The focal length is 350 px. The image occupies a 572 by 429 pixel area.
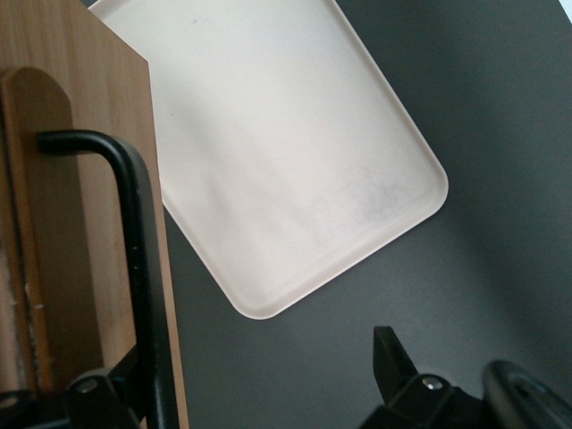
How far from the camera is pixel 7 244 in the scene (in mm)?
104

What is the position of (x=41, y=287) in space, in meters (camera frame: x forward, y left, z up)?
(0.110, 0.080, -0.023)

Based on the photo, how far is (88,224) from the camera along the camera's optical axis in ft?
0.458

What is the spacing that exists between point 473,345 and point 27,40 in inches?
17.56

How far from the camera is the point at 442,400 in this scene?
0.289 feet

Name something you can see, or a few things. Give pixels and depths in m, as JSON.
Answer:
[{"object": "thin black handle", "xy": [138, 241], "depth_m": 0.110}]

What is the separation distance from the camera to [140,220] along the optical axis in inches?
4.38

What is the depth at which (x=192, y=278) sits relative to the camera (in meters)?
0.387

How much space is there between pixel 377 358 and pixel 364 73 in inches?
12.20

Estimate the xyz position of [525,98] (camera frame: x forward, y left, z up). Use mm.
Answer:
(356, -245, 121)

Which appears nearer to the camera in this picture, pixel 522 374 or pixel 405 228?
pixel 522 374

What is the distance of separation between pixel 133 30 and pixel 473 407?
1.407ft

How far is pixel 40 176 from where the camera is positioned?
0.115 metres

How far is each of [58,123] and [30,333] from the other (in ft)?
0.245

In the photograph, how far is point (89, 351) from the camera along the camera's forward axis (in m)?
0.130

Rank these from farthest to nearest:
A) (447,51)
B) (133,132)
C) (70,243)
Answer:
(447,51), (133,132), (70,243)

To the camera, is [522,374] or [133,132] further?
[133,132]

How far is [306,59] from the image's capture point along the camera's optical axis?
362 millimetres
